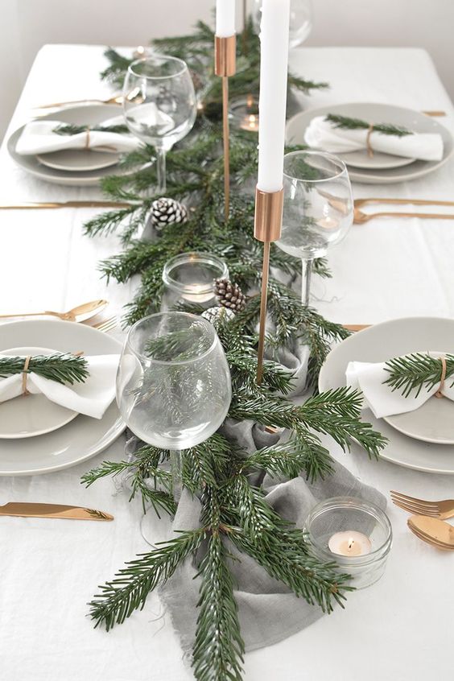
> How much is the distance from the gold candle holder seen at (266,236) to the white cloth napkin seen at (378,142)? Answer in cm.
Around 69.9 cm.
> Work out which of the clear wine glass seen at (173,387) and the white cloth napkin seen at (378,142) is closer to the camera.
It looks like the clear wine glass is nearer.
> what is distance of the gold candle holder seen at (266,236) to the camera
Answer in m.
1.344 m, roughly.
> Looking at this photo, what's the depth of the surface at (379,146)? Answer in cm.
198.8 cm.
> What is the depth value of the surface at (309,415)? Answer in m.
Somewhere near 1.372 m.
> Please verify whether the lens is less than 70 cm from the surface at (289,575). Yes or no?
no
